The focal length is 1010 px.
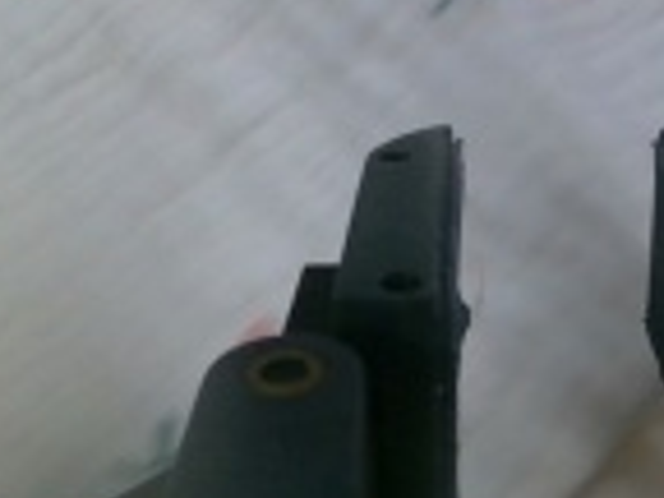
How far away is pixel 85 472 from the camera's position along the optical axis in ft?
0.549

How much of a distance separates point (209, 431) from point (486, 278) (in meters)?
0.101

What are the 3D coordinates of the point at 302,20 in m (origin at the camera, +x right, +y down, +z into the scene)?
(-0.005, -0.045, 0.195)

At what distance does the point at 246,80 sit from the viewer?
19.2 centimetres

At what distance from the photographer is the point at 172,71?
19.7cm

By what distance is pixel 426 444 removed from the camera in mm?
77

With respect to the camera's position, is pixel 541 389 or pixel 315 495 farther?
pixel 541 389

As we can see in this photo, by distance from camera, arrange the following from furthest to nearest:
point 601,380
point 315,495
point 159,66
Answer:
1. point 159,66
2. point 601,380
3. point 315,495

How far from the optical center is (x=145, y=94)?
19.6 cm

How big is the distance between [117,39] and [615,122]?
0.327 feet

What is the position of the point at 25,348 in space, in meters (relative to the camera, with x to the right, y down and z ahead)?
(-0.051, 0.016, 0.181)

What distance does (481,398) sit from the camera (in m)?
0.155

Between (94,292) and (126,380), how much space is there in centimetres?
1.8

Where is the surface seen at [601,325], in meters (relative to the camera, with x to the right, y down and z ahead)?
(0.043, 0.012, 0.155)

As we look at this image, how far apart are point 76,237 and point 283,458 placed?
13.1 centimetres

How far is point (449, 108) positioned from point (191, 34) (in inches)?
2.20

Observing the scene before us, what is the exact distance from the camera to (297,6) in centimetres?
19.6

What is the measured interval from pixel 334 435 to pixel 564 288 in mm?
101

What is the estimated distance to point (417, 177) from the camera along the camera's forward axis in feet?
0.302

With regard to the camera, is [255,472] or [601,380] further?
[601,380]

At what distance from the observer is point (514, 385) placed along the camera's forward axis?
155 mm

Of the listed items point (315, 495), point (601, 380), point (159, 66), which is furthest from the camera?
point (159, 66)
